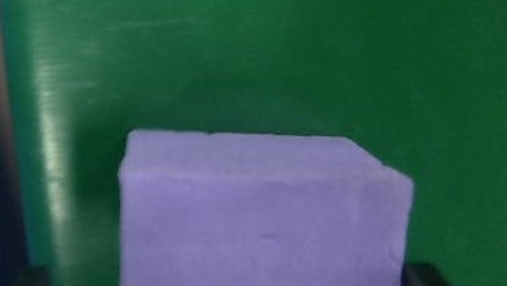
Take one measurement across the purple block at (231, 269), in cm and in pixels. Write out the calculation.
Physical span ≈ 5.8 cm
Opposite edges: (121, 266), (399, 276)
Span in pixels = √((399 − 121)² + (276 − 266)²) = 278 px
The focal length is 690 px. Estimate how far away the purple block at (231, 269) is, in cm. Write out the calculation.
Distance = focal length × physical span / span in pixels = 690 × 5.8 / 278 = 14.4 cm
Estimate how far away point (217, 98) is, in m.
0.196
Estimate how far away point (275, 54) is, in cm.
19.6
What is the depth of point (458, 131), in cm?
19.7
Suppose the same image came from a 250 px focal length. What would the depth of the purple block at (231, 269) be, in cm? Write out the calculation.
Distance = focal length × physical span / span in pixels = 250 × 5.8 / 278 = 5.2 cm
